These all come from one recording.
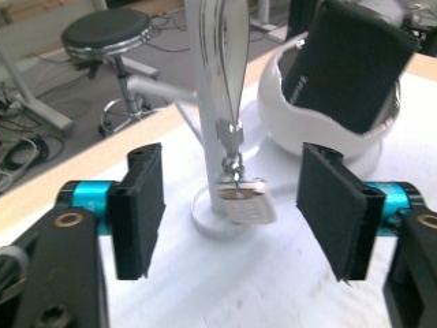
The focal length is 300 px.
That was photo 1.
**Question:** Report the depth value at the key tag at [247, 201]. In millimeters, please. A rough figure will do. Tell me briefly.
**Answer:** Around 220 mm.

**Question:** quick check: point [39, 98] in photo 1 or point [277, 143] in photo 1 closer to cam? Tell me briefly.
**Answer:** It looks like point [277, 143] in photo 1 is nearer.

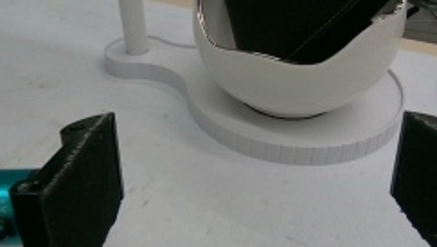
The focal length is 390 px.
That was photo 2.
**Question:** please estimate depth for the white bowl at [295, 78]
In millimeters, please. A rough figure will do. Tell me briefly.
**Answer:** About 220 mm.

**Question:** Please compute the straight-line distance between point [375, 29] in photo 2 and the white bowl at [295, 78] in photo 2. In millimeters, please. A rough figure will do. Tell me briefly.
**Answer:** approx 48 mm

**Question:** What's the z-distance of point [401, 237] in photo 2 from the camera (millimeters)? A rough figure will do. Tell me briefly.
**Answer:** It's about 204 mm away.

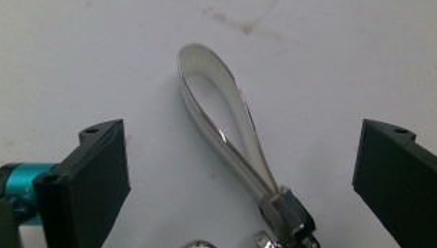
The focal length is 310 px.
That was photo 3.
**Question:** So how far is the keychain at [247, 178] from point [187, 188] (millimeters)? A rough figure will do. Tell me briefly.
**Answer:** About 23 mm apart.

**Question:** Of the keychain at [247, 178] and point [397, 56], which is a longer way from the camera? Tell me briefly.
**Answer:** I think point [397, 56].

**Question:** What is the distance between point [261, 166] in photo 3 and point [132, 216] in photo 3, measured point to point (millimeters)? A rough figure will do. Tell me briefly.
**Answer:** Straight line: 52 mm.

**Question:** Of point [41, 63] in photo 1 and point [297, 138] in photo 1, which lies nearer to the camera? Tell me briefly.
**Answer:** Point [297, 138] in photo 1 is closest.

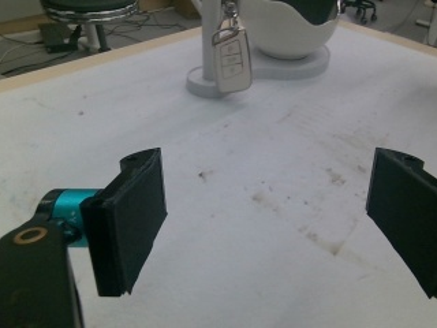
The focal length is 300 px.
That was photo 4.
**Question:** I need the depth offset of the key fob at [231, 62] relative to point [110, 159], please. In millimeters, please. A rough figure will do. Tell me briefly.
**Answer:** Around 49 mm deeper.

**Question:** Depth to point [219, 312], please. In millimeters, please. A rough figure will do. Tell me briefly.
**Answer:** It's 170 mm away.

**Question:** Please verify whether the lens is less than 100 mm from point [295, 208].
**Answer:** nope

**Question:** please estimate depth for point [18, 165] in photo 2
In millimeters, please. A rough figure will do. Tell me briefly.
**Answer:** Close to 249 mm.

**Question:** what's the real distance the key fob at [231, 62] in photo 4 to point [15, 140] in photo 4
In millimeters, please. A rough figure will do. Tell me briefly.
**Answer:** ~217 mm

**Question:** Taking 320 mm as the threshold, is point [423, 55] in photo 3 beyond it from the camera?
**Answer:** nope

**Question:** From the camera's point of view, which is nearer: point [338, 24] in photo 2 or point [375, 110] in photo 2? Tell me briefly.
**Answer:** Closer: point [338, 24] in photo 2

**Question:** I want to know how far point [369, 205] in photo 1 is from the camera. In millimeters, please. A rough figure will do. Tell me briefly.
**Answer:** 77 mm or so.

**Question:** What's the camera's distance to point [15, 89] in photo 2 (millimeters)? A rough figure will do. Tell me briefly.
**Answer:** I'd estimate 325 mm.

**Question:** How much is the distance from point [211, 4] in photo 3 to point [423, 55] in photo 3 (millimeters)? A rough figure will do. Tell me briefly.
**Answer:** That's roughly 123 mm.

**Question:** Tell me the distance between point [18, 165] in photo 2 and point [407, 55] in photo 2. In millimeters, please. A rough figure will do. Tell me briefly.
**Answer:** About 351 mm, straight-line.

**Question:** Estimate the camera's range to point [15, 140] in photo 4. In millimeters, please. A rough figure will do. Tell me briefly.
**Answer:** 279 mm from the camera.

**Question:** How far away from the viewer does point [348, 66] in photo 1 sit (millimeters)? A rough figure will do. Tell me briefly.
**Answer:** Roughly 269 mm from the viewpoint.

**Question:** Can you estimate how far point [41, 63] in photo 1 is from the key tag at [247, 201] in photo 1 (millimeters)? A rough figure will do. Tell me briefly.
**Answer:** Around 2233 mm, point to point.

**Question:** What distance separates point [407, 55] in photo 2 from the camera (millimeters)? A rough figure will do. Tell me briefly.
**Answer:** The depth is 382 mm.

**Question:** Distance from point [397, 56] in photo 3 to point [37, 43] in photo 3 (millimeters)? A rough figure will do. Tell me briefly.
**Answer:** Roughly 190 mm in a straight line.

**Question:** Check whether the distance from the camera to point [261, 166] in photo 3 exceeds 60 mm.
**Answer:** yep

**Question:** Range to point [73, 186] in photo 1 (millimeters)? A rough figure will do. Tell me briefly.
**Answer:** Its depth is about 82 mm.

